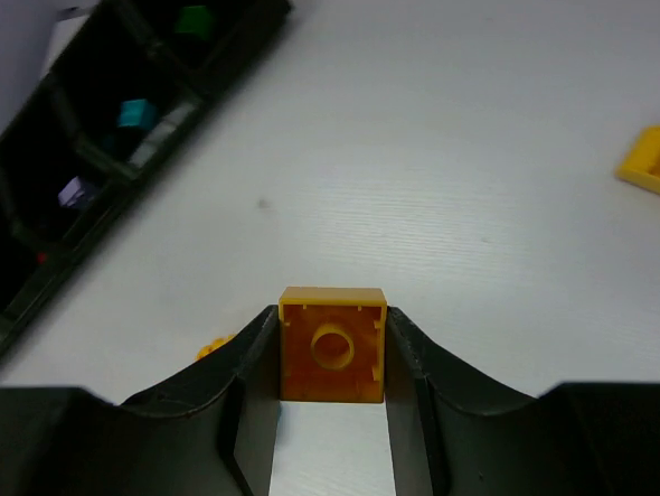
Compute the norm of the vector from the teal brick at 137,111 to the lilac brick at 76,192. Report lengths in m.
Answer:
approximately 0.115 meters
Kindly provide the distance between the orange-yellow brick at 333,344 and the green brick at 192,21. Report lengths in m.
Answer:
approximately 0.459 meters
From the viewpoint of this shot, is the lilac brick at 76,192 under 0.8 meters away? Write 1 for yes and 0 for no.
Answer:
1
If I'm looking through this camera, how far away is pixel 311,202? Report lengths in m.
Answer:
approximately 0.385 meters
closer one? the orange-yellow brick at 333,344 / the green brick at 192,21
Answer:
the orange-yellow brick
